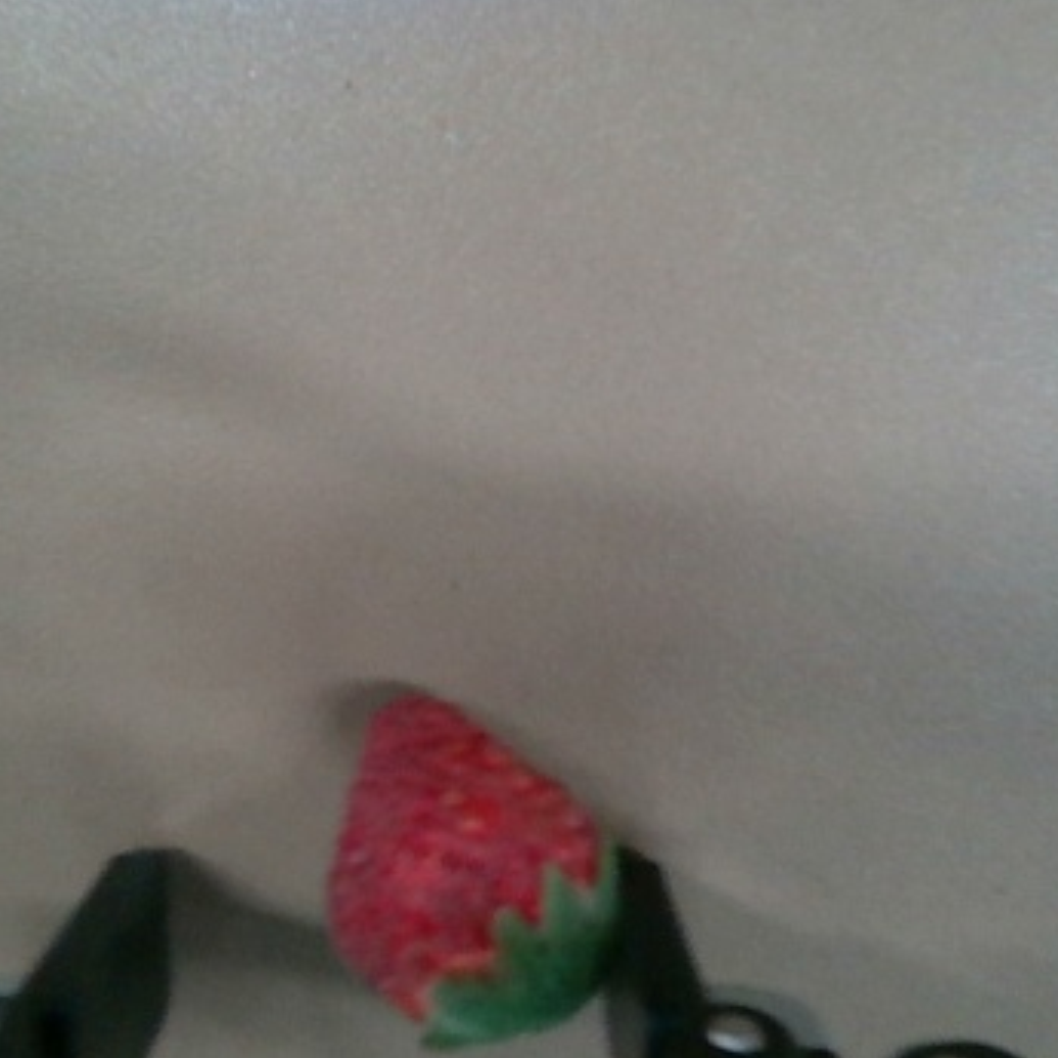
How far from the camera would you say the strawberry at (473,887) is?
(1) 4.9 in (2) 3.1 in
(1)
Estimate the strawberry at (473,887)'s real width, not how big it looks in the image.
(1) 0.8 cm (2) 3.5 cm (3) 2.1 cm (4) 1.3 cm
(2)
